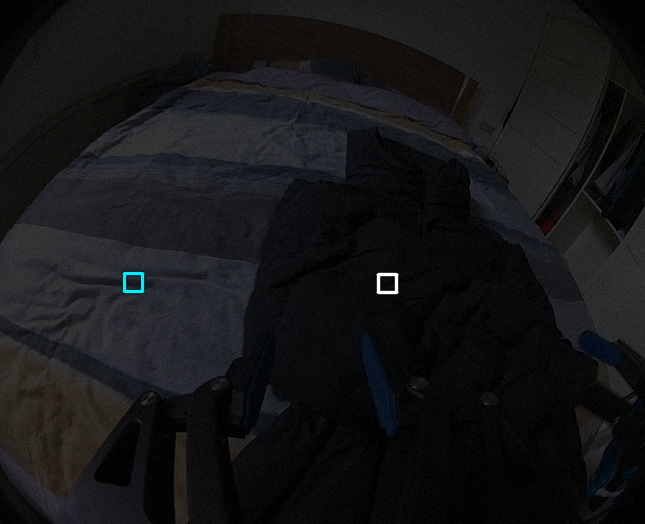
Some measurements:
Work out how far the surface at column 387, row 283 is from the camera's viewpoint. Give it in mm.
About 206 millimetres
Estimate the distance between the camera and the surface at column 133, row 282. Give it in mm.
About 234 millimetres
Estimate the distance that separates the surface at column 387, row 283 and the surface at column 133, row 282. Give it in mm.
About 281 millimetres
